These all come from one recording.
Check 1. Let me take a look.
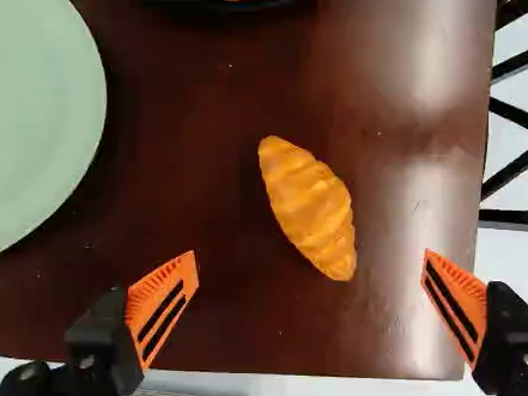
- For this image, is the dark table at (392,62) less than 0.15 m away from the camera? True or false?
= false
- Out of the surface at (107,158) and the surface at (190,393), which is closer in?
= surface at (107,158)
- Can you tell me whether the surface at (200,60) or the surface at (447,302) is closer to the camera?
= surface at (447,302)
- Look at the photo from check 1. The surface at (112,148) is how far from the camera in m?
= 0.257
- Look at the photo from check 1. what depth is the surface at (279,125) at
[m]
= 0.275
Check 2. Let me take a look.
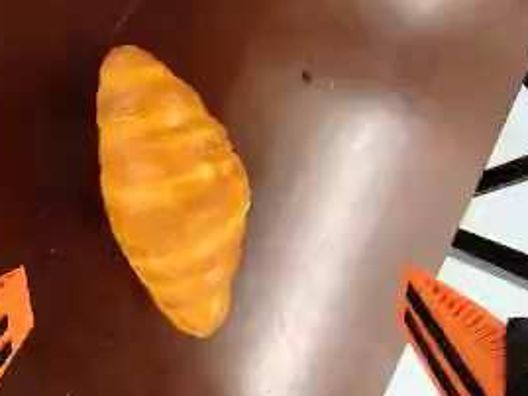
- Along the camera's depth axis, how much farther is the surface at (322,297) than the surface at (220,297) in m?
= 0.068
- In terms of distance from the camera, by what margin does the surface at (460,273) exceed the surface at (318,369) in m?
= 1.103
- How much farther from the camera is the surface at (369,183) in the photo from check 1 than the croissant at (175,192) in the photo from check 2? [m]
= 0.086
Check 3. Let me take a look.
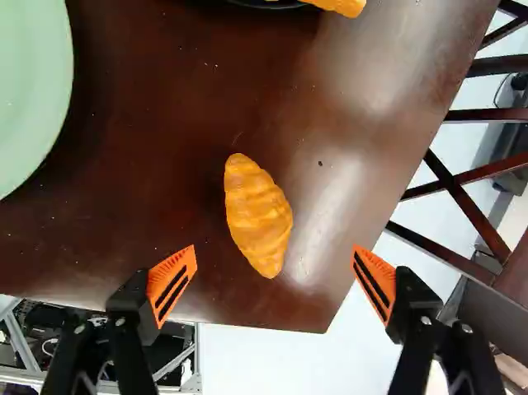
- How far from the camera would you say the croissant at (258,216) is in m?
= 0.184
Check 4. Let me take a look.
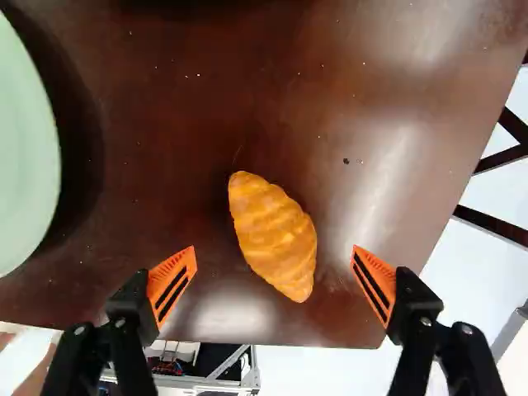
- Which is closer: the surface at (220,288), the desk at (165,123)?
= desk at (165,123)
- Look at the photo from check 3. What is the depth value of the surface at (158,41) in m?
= 0.159
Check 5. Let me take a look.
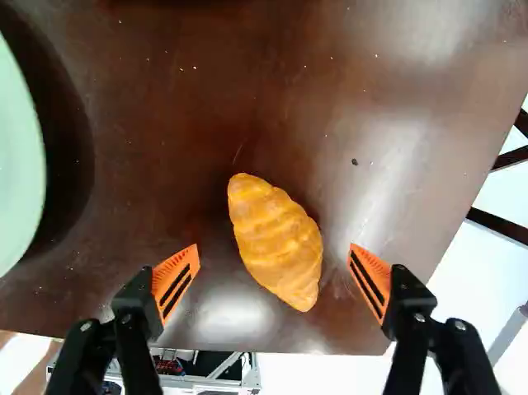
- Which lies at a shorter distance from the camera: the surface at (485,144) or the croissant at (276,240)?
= croissant at (276,240)
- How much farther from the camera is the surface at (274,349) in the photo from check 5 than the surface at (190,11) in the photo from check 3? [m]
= 0.076
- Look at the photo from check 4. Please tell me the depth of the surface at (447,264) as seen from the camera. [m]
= 1.255
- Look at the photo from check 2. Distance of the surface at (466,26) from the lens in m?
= 0.306
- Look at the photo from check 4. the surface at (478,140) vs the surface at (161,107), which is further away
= surface at (478,140)
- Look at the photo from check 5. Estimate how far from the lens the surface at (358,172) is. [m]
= 0.180
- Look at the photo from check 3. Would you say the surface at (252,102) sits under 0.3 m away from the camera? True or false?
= true
